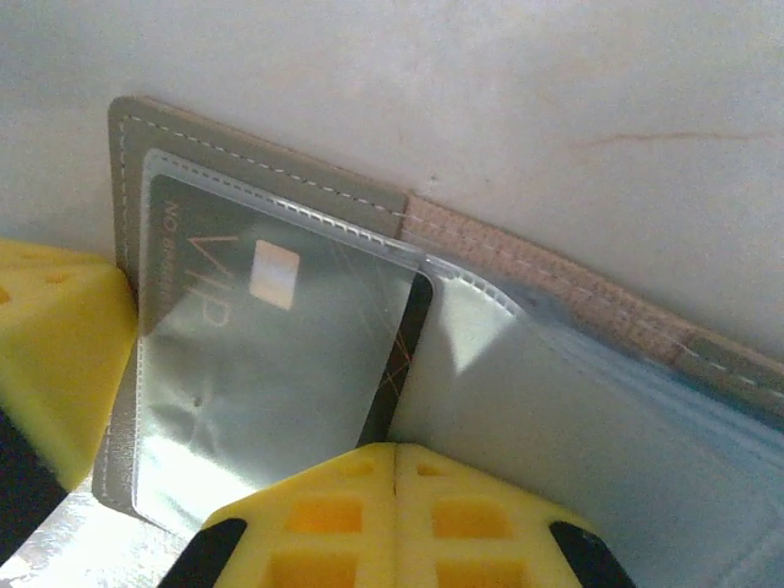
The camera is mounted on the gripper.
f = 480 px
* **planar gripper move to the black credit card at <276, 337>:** left 2.3 centimetres and up 2.4 centimetres
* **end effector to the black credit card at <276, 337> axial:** 0.9 centimetres
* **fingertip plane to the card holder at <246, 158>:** 1.6 centimetres
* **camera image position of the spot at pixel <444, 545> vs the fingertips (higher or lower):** lower
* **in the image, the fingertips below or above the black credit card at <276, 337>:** below
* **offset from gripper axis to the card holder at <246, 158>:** left 2.6 centimetres and up 5.6 centimetres
